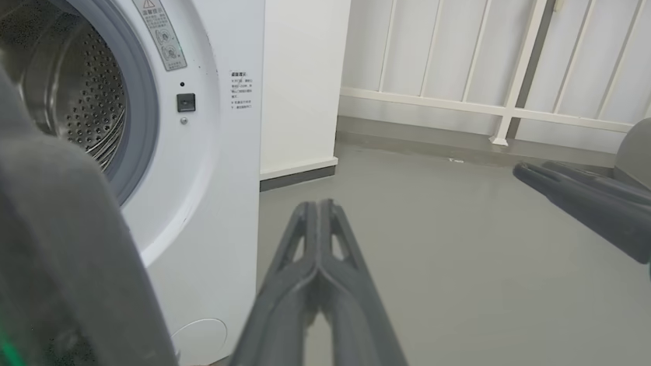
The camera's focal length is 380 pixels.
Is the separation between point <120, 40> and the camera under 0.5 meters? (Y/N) Y
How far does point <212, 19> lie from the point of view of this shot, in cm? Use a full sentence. In this image, the depth of point <212, 19> is roughly 43 centimeters.
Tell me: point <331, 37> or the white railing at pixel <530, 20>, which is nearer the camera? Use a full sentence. Of point <331, 37> and the white railing at pixel <530, 20>, the lower depth value goes to point <331, 37>.
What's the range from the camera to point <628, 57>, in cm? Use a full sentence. Point <628, 57> has a depth from the camera of 161 centimeters.
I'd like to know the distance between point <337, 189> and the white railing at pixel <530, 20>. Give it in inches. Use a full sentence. As the crow flies, point <337, 189> to the white railing at pixel <530, 20> is 45 inches.
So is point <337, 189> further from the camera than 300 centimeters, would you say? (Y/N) N
